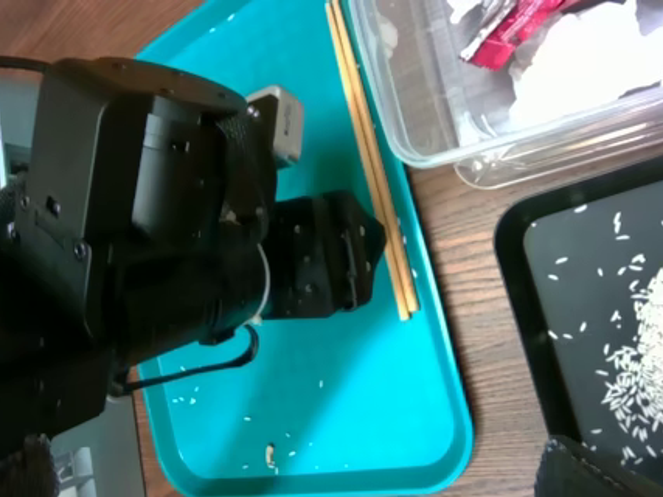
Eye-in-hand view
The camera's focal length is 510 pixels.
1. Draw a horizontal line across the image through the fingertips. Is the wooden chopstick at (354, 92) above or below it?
In the image, the wooden chopstick at (354, 92) is above the fingertips.
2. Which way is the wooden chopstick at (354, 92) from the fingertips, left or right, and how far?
Best guess: 1.6 inches right.
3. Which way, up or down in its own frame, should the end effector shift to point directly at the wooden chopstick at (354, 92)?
It's up in the gripper's frame.
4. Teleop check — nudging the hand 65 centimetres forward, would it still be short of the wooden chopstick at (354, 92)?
No
